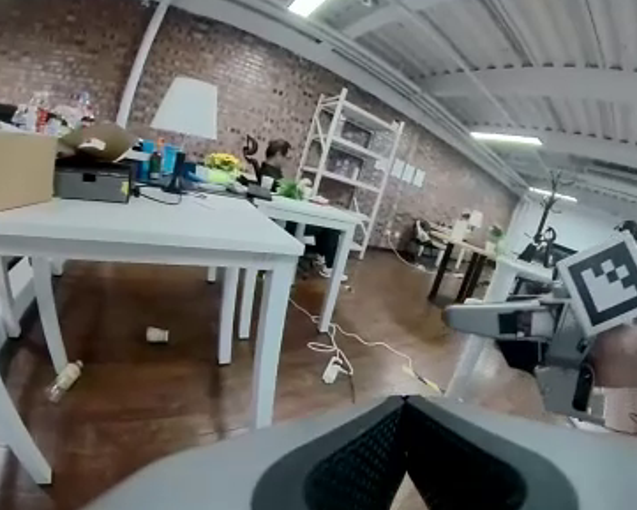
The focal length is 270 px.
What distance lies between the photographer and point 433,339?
6.179 ft

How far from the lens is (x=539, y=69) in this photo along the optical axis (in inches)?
78.41

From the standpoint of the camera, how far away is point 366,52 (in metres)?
2.841

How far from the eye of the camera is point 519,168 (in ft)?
14.351

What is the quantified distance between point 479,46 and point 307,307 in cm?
338.7

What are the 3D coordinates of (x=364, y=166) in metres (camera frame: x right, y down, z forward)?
(0.654, -1.350, 3.938)

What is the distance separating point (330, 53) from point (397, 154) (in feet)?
6.145

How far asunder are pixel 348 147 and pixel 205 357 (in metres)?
2.870

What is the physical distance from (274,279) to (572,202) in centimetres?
623.6

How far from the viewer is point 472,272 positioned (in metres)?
2.659

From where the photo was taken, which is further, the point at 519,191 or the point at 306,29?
the point at 519,191

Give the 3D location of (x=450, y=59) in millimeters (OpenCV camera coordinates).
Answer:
(1569, -2664, 2804)

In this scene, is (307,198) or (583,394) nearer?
(583,394)

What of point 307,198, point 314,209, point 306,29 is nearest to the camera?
point 314,209

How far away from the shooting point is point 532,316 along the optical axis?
0.172 metres

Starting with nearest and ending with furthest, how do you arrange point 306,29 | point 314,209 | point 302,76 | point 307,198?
point 314,209 → point 307,198 → point 306,29 → point 302,76

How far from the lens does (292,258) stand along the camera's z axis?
0.663 m

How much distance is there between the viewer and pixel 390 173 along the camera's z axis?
14.018 feet

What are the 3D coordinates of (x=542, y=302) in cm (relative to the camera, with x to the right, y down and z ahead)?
(18.0, 3.9, 16.5)

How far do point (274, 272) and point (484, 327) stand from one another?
0.520 m

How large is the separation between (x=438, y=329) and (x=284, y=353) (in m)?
1.368

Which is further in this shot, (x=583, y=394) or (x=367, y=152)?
(x=367, y=152)

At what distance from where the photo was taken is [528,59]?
6.535 feet
